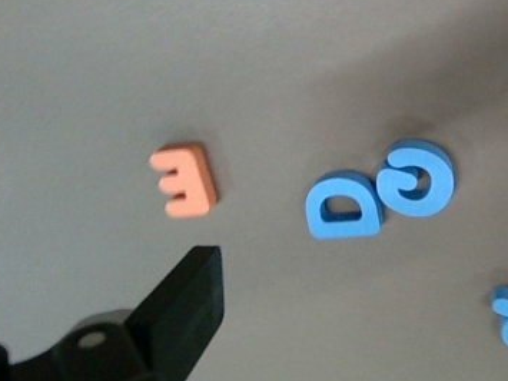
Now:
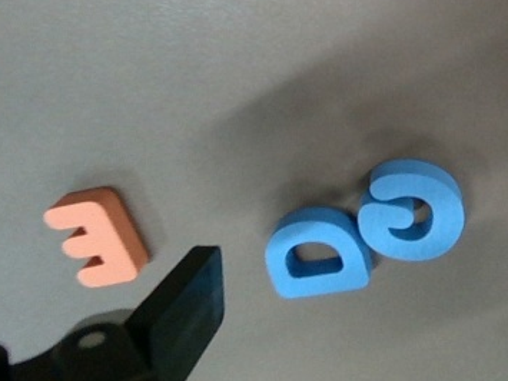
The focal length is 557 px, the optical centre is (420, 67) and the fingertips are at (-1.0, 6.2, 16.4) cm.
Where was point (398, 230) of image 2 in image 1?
[405, 191]
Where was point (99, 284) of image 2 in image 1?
[180, 215]
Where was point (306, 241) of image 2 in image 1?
[337, 194]
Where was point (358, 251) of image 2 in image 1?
[374, 205]
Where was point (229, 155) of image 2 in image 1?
[287, 125]
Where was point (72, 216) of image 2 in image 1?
[169, 160]
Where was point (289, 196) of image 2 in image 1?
[328, 159]
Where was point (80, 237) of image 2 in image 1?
[173, 176]
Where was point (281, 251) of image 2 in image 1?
[317, 200]
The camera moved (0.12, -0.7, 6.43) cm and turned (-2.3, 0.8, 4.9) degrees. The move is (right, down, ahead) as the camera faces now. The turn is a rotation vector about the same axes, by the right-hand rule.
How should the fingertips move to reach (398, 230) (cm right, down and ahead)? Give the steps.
Match in image 1: (405, 191)
Lens distortion: small
Corrected for the turn = (405, 191) rotated by (2.3, -0.8, -4.9) degrees = (407, 169)
Shift in y = 169 - 230 = -61 px
Pixels from centre = 169 - 67 = 102 px
Depth = (focal length · move down - pixels from centre · move ahead) / shift = (557 · (-0.7) - 102 · 6.43) / (-61) = (-389.9 - 655.86) / (-61) = -1045.76 / (-61) = 17.1 cm
Right of the camera = (x - centre x) · depth / focal length = (398 - 420) · 17.1 / 557 = -0.7 cm
Down from the camera = (y - centre y) · depth / focal length = (230 - 67) · 17.1 / 557 = 5.0 cm
Offset = (right, down, depth) - fingertips = (-0.7, 5.0, 17.1) - (-1.0, 6.2, 16.4) = (0.3, -1.2, 0.7) cm
If I closed now, would that point be between the fingertips? maybe
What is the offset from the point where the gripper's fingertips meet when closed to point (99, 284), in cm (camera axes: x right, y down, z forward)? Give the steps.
Match in image 1: (180, 215)
Lens distortion: small
Corrected for the turn = (180, 215) rotated by (2.3, -0.8, -4.9) degrees = (186, 212)
Shift in x = 186 - 99 = 87 px
Pixels from centre = 186 - 420 = -234 px
Depth = (focal length · move right - pixels from centre · move ahead) / shift = (557 · 0.12 - (-234) · 6.43) / 87 = (66.84 - (-1504.62)) / 87 = 1571.46 / 87 = 18.1 cm
Right of the camera ≈ -10.6 cm
Down from the camera ≈ 7.1 cm
Offset = (right, down, depth) - fingertips = (-10.6, 7.1, 18.1) - (-1.0, 6.2, 16.4) = (-9.6, 0.9, 1.7) cm
If I closed now, would that point be between the fingertips? no
